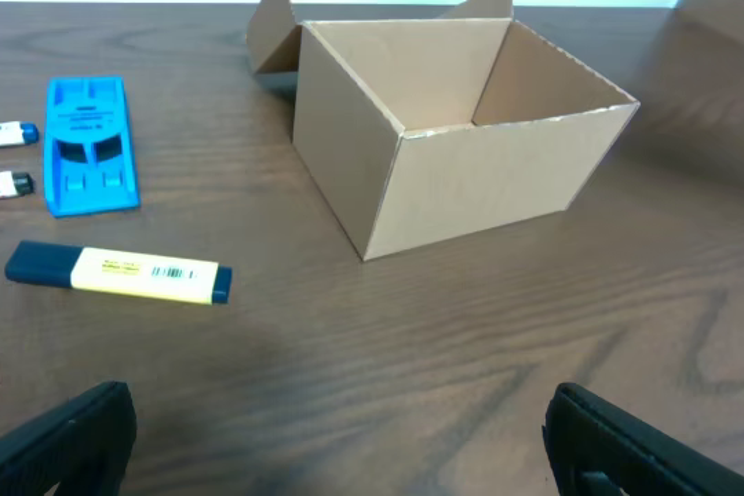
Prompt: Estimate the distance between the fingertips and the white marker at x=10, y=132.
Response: Distance is 0.335 meters.

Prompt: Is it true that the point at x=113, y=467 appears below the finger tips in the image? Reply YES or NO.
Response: YES.

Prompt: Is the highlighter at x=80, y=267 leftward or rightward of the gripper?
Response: Pretty sure it's left.

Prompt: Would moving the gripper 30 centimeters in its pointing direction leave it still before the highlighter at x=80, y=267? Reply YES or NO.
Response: NO.

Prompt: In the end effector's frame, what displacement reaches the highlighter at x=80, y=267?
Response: Shift 0.137 meters to the left, 0.042 meters down and 0.138 meters forward.

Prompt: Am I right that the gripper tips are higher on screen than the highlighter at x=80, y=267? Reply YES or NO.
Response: NO.

